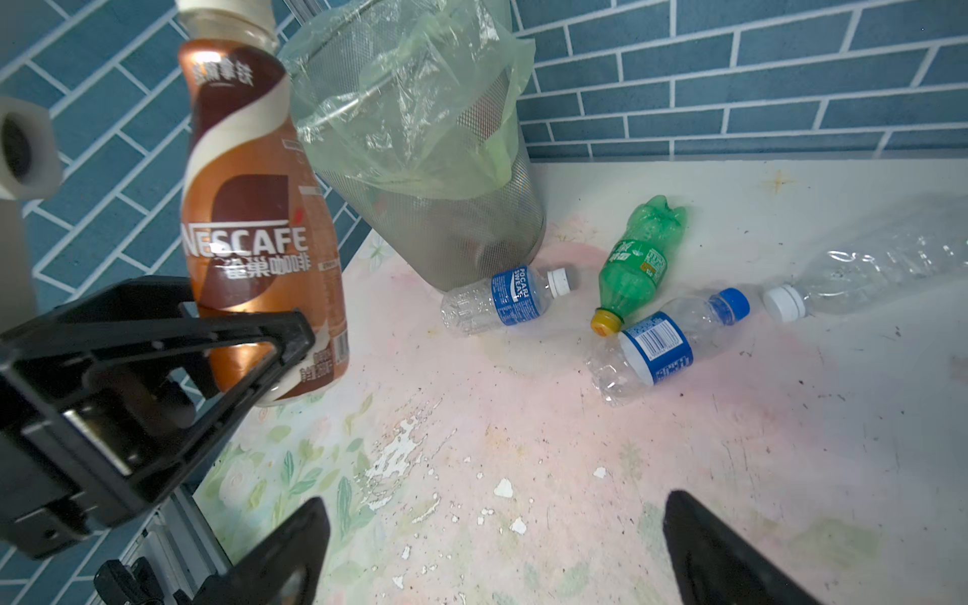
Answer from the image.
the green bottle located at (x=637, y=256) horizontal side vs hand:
right
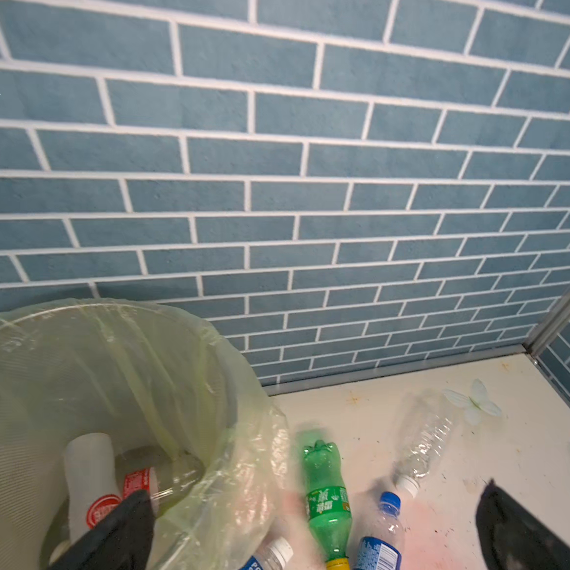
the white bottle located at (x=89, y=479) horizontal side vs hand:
left
